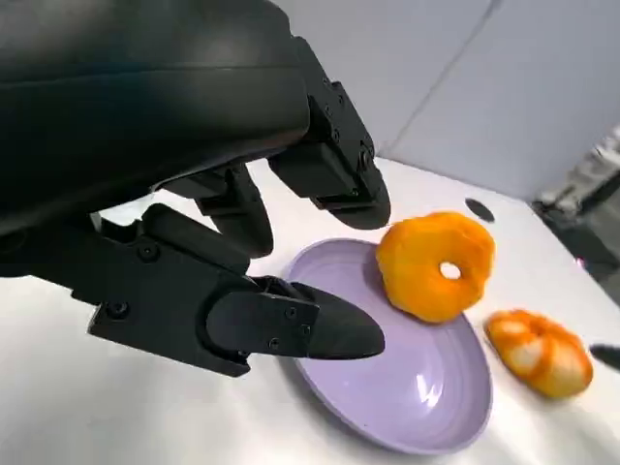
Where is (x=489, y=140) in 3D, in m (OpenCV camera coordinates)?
(0.295, -0.158, 0.642)

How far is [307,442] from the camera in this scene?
251 millimetres

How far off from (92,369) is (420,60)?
511 mm

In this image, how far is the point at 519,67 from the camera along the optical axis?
0.55m

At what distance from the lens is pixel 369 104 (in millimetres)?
552

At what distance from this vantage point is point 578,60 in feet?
1.83

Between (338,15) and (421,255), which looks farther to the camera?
(338,15)

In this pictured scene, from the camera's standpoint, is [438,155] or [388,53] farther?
[438,155]

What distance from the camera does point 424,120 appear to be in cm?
59.0

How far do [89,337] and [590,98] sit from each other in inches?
29.67

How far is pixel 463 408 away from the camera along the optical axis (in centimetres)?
31.5

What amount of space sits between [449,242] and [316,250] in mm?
121

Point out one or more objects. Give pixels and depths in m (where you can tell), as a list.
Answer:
- round orange ring-shaped bread [436, 266]
- lilac plate [425, 387]: 0.322 m

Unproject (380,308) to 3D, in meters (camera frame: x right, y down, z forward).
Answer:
(0.062, 0.072, 0.366)

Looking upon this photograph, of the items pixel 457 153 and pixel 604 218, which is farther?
pixel 604 218

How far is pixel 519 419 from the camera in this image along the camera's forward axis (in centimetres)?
34.6

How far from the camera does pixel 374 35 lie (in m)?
0.48

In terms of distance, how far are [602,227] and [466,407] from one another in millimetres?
3193
